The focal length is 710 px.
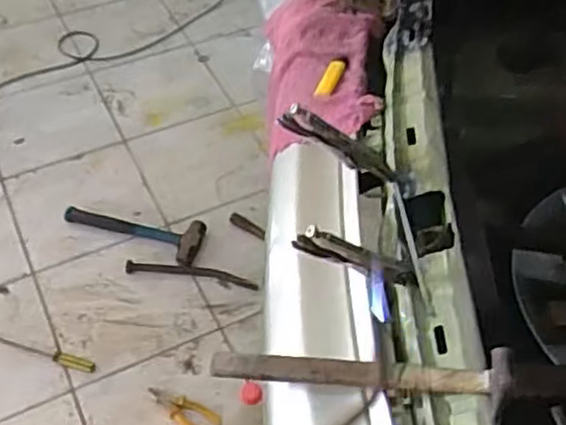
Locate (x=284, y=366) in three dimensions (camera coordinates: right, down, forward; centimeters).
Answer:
(0.2, 14.2, 65.2)

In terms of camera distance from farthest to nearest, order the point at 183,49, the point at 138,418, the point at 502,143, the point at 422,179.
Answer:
the point at 183,49
the point at 138,418
the point at 502,143
the point at 422,179

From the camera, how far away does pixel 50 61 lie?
6.640ft

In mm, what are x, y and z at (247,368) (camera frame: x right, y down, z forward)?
(-33, 146, 661)

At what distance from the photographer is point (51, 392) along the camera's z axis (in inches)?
53.79

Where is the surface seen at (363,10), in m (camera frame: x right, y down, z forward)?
(0.118, -0.297, 1.035)

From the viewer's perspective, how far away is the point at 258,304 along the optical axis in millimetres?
1515

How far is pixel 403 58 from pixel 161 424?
805mm

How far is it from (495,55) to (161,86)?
1.01m

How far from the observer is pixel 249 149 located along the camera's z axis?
1825 millimetres

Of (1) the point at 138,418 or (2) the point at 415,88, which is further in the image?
(1) the point at 138,418

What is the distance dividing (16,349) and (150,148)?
0.61 metres

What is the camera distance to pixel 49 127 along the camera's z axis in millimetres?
1900

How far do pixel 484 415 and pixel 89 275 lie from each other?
1.13 metres

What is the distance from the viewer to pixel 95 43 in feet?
7.05

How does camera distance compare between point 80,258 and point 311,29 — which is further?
point 80,258

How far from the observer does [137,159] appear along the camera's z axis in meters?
1.75

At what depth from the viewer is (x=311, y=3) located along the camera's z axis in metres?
1.08

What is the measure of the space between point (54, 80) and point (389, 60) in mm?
1290

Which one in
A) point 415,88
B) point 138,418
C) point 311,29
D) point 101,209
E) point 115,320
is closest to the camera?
point 415,88

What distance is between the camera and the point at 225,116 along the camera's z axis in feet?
6.29

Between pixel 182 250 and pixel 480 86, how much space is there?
71.8cm
